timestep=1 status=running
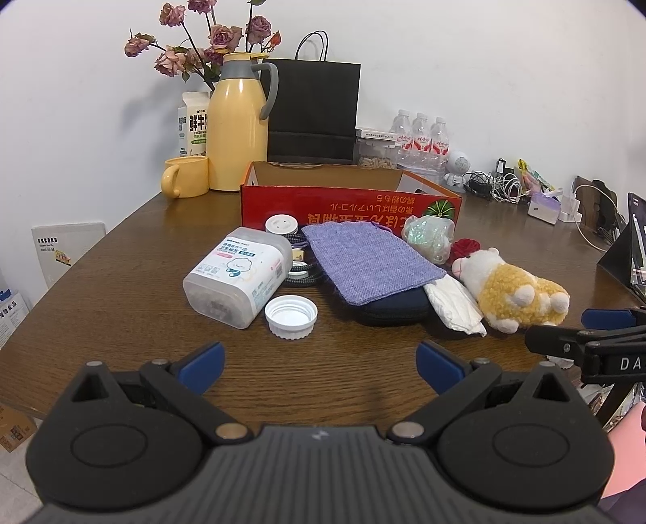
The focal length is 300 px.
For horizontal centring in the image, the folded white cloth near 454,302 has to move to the left.
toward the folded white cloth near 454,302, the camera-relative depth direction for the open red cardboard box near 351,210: closer
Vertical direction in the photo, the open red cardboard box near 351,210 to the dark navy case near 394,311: down.
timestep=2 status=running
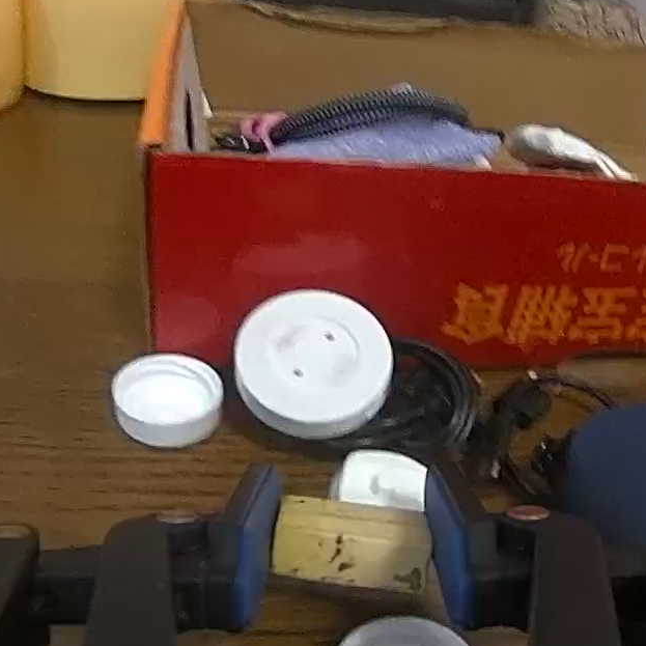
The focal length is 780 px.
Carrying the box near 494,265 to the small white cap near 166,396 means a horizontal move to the left in the frame.
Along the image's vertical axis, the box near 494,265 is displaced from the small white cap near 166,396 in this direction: up.
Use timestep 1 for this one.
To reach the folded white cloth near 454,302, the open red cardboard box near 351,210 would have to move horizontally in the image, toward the right.
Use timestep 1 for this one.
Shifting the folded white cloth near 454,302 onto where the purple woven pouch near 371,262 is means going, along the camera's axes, 7.0 cm to the left, 3.6 cm up and 3.4 cm forward.
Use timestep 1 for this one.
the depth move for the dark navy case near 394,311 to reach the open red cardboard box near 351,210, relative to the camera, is farther
